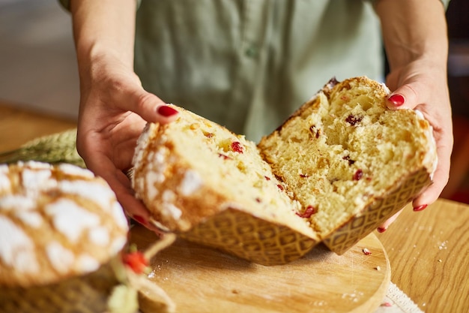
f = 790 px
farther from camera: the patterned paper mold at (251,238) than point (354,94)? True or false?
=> false
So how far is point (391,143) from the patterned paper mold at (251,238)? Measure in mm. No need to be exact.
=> 133 millimetres
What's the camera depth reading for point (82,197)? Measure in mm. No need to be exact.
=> 504 millimetres
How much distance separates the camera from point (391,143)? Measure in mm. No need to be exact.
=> 607 millimetres
